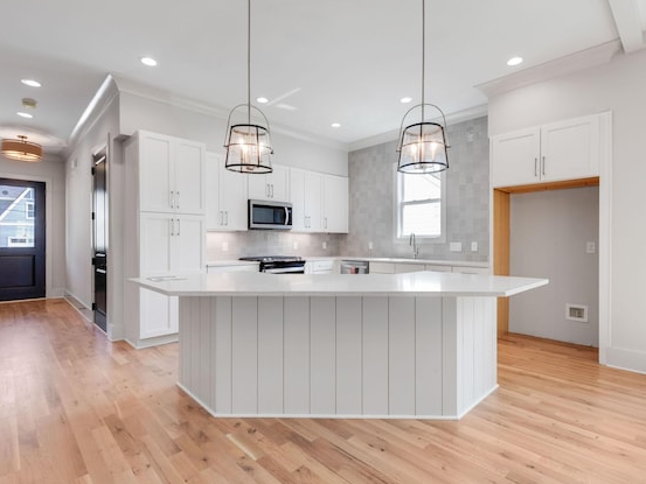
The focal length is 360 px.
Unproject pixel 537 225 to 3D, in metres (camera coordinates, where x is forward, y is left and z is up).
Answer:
(4.05, -2.46, 0.19)

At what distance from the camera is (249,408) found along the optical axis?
7.59 feet

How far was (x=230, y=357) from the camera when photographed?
2302mm

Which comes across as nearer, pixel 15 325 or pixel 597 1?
pixel 597 1

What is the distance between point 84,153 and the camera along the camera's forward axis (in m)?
5.52

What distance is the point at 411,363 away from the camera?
7.37ft

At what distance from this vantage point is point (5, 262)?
6.70 meters

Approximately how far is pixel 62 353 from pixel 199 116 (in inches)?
119

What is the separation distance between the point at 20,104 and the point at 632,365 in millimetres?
7246

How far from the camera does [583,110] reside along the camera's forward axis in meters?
3.33

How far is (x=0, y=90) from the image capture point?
416cm

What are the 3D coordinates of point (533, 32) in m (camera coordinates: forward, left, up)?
(2.91, -1.73, 1.73)

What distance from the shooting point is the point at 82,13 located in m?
2.72

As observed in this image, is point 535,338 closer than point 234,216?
Yes

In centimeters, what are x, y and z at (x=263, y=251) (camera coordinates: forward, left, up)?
(548, 90, -14)

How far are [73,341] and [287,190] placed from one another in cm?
329

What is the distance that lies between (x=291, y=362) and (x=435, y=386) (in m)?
0.92

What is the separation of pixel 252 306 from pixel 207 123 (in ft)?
10.3

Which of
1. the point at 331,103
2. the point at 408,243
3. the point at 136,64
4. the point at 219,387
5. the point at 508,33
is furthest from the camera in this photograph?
the point at 408,243

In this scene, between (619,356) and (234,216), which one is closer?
(619,356)

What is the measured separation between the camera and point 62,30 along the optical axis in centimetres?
294

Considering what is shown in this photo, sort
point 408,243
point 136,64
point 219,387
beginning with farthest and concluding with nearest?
point 408,243 → point 136,64 → point 219,387

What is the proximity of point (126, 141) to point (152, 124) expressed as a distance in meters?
0.36
